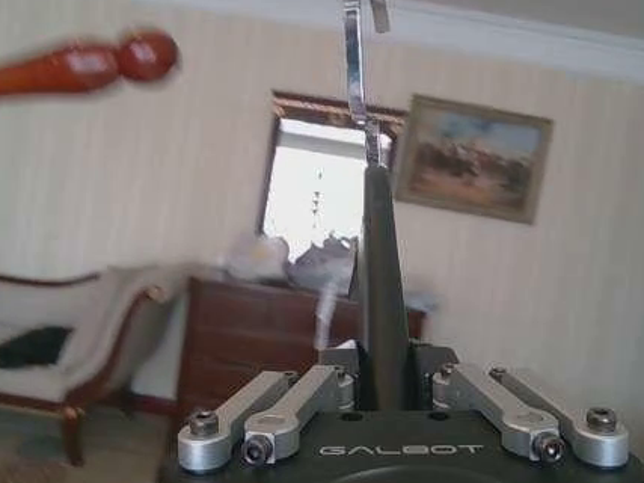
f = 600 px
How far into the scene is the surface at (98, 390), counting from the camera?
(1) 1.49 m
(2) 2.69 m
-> 2
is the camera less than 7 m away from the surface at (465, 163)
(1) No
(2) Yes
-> 2
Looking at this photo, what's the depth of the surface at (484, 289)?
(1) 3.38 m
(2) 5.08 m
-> 1
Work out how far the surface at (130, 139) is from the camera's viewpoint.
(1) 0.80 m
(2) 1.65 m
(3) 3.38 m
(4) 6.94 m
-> 3
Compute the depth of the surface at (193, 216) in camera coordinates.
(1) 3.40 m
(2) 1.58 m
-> 1
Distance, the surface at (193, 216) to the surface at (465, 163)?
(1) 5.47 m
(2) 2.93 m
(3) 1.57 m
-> 3
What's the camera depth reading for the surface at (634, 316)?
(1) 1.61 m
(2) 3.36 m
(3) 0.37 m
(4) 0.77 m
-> 2
